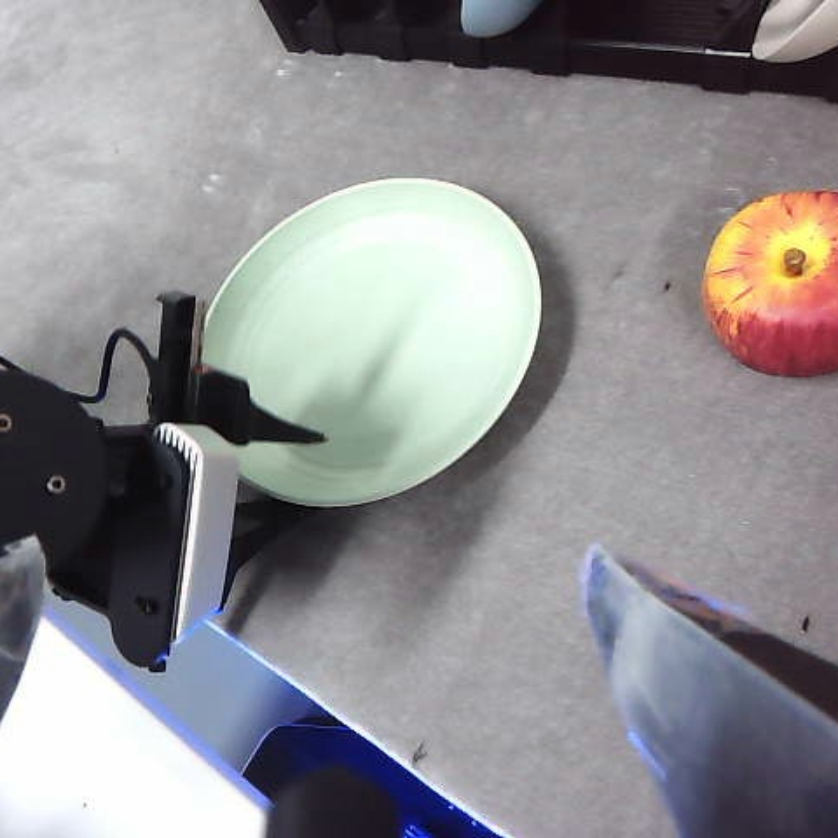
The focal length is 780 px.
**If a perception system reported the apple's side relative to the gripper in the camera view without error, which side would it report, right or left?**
right

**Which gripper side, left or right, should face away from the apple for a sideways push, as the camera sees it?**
left

